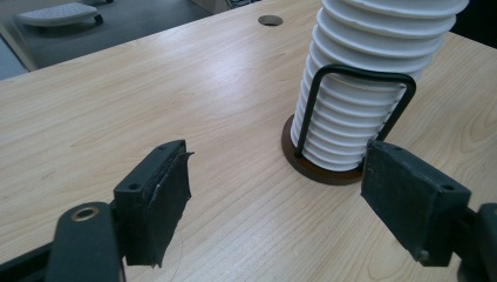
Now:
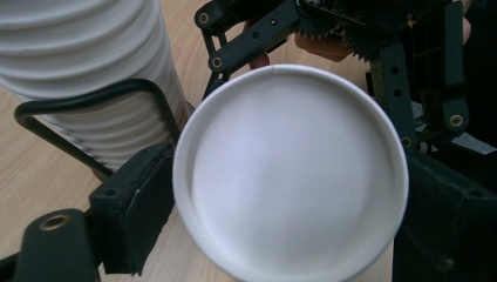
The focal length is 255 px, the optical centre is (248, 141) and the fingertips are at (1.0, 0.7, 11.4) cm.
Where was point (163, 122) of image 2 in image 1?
[380, 124]
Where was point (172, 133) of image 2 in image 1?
[378, 137]
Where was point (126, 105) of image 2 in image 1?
[379, 92]
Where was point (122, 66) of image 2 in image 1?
[403, 63]
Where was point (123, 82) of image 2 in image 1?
[400, 73]
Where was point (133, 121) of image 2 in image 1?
[368, 108]
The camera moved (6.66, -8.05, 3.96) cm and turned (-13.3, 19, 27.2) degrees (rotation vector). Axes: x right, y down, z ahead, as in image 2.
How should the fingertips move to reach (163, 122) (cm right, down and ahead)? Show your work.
Match in image 1: (380, 124)
Lens distortion: small
Corrected for the turn = (380, 124) rotated by (13.3, -19, -27.2) degrees = (259, 30)
Parallax in x = 259 - 163 = 96 px
Pixels from centre = 259 - 248 = 11 px
Depth = (focal length · move right - pixels from centre · move ahead) / parallax = (255 · 6.66 - 11 · 3.96) / 96 = (1698.3 - 43.56) / 96 = 1654.74 / 96 = 17.2 cm
Right of the camera = (x - centre x) · depth / focal length = (163 - 248) · 17.2 / 255 = -5.7 cm
Down from the camera = (y - centre y) · depth / focal length = (122 - 141) · 17.2 / 255 = -1.3 cm
Offset = (right, down, depth) - fingertips = (-5.7, -1.3, 17.2) - (1.0, 0.7, 11.4) = (-6.7, -2.0, 5.8) cm
Between the fingers? no
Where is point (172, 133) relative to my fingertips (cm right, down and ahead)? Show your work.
Match in image 1: (378, 137)
Lens distortion: small
Corrected for the turn = (378, 137) rotated by (13.3, -19, -27.2) degrees = (262, 44)
Parallax in x = 262 - 172 = 90 px
Pixels from centre = 262 - 248 = 14 px
Depth = (focal length · move right - pixels from centre · move ahead) / parallax = (255 · 6.66 - 14 · 3.96) / 90 = (1698.3 - 55.44) / 90 = 1642.86 / 90 = 18.3 cm
Right of the camera = (x - centre x) · depth / focal length = (172 - 248) · 18.3 / 255 = -5.5 cm
Down from the camera = (y - centre y) · depth / focal length = (133 - 141) · 18.3 / 255 = -0.6 cm
Offset = (right, down, depth) - fingertips = (-5.5, -0.6, 18.3) - (1.0, 0.7, 11.4) = (-6.5, -1.3, 6.9) cm
Between the fingers? no
